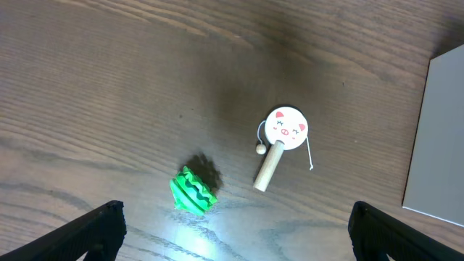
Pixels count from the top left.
The lateral shift required before the jaws line up with the small green toy is 0.038 metres to the left.
Distance from the fingertips to the pig-face rattle drum: 0.195 metres.
The distance between the lens and the small green toy is 0.229 metres.
